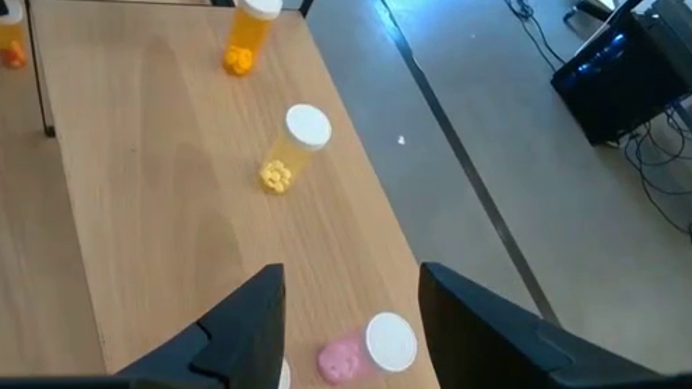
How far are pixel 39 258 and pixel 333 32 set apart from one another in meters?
1.811

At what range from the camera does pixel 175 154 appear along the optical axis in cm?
26.9

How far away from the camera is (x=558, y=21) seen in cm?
295.8

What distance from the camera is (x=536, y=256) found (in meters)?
1.860

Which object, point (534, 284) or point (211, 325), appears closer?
point (211, 325)

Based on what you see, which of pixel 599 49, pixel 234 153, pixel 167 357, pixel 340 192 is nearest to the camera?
pixel 167 357

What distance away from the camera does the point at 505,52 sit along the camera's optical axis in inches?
99.81

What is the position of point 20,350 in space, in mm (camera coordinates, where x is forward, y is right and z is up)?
(305, -233, -112)

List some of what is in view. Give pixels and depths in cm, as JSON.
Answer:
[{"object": "orange bottle", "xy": [248, 27], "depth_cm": 28.5}]

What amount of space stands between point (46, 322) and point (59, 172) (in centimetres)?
12.9

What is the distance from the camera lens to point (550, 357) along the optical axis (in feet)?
0.208

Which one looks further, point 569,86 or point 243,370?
point 569,86

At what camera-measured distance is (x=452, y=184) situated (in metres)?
1.848

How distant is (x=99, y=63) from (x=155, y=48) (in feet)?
0.133

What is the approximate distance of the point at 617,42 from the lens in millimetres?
2293

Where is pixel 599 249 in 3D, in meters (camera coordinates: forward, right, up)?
(2.067, 1.118, -0.247)

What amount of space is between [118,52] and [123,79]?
0.87 inches

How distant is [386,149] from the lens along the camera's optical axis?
5.825 ft
